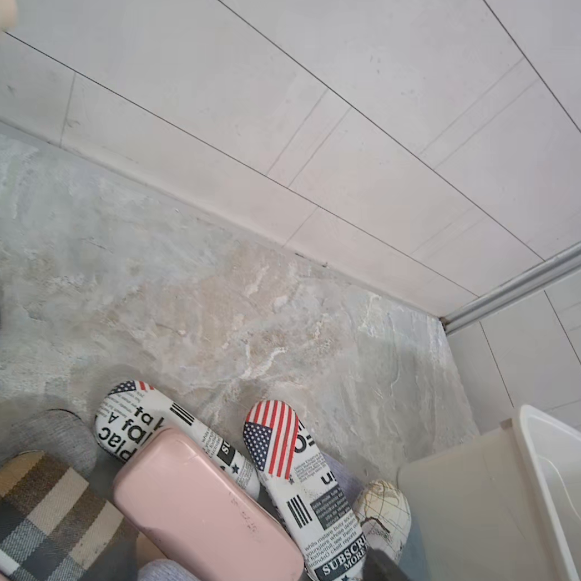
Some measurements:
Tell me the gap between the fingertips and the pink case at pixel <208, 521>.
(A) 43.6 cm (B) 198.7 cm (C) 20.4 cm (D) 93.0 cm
(C) 20.4 cm

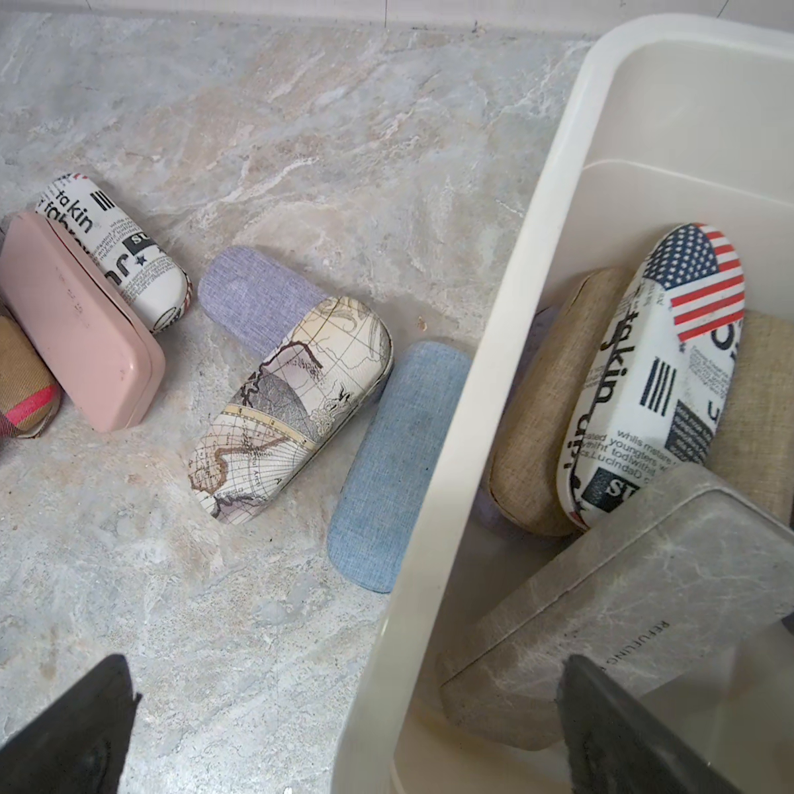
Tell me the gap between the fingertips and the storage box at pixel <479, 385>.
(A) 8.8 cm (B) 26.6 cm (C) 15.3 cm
(A) 8.8 cm

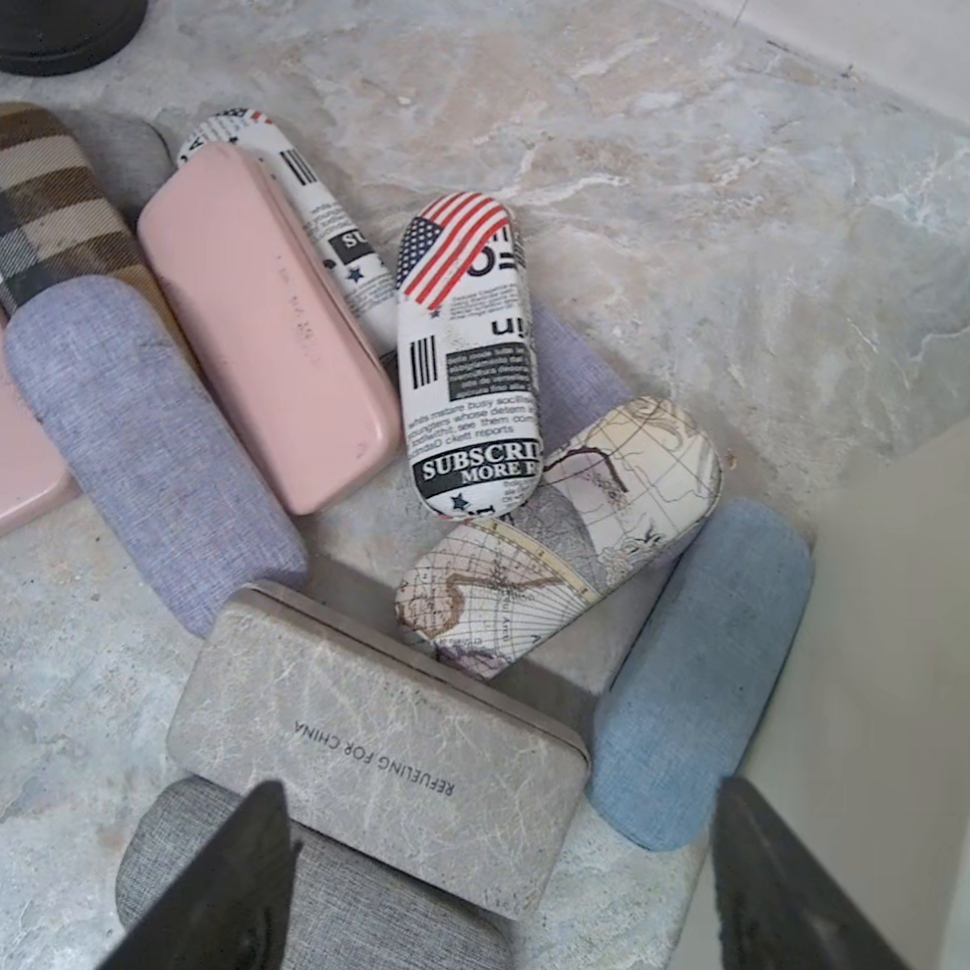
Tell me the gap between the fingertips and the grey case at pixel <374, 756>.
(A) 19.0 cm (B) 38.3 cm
(A) 19.0 cm

